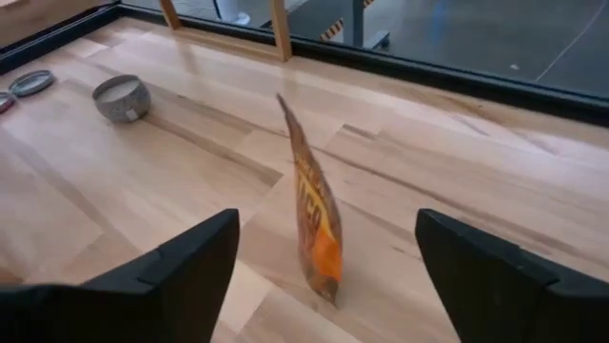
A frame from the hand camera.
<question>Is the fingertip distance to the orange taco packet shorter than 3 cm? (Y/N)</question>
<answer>N</answer>
